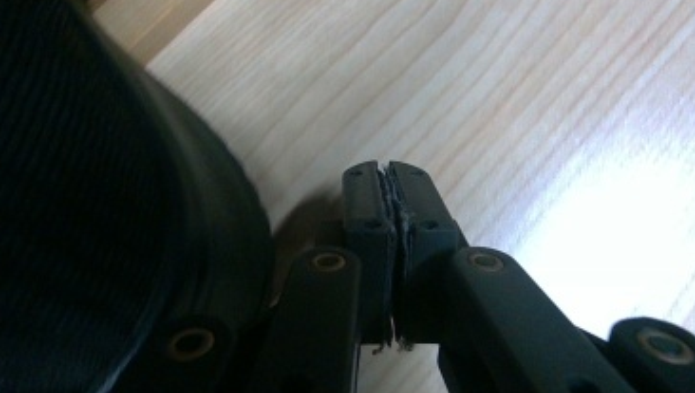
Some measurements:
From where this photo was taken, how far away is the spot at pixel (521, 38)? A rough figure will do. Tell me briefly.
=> Depth: 128 mm.
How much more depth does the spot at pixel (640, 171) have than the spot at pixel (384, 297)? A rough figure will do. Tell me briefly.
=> 38 mm more distance.
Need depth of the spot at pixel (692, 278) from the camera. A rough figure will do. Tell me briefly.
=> It's about 111 mm away.
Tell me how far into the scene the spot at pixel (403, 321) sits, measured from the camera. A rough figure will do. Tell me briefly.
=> Estimated at 81 mm.
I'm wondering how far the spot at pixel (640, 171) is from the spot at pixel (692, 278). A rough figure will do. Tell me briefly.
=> I get 31 mm.
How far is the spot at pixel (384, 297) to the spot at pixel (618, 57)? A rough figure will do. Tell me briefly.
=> About 107 mm.
